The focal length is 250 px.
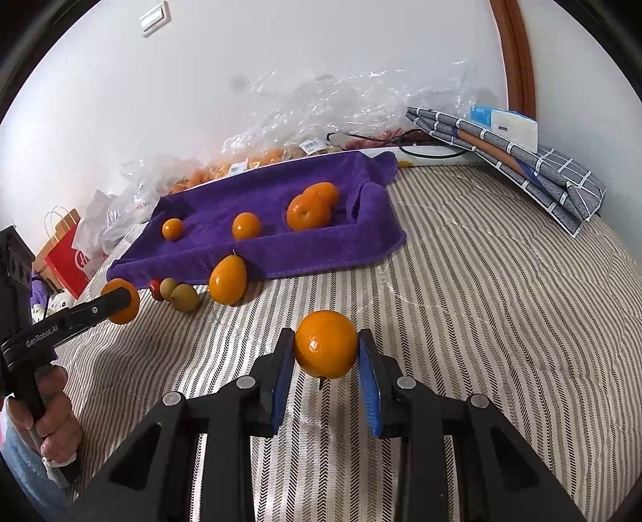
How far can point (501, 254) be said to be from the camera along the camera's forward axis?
0.575 ft

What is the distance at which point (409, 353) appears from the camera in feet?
0.450

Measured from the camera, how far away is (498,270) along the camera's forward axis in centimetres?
16.4

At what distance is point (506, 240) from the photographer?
7.32 inches

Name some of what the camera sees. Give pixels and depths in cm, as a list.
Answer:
- striped bedcover (482, 301): 14.9 cm

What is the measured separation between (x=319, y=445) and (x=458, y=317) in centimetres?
11.6

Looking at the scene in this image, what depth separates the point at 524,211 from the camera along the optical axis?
21.1cm

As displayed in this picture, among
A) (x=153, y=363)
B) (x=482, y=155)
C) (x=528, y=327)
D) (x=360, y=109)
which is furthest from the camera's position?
(x=360, y=109)

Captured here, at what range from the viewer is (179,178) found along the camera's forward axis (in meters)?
0.432

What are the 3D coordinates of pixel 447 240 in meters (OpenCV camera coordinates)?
(0.109, -0.029, 0.202)

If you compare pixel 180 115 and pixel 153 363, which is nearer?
pixel 153 363

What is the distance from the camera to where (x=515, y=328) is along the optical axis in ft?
0.415

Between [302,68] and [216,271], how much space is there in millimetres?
462

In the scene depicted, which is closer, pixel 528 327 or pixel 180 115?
pixel 528 327

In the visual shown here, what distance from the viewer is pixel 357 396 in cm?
12.4

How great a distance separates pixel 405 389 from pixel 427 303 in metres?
0.102

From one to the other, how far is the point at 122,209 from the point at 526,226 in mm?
625

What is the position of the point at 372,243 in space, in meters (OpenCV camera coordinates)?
(0.036, -0.023, 0.187)
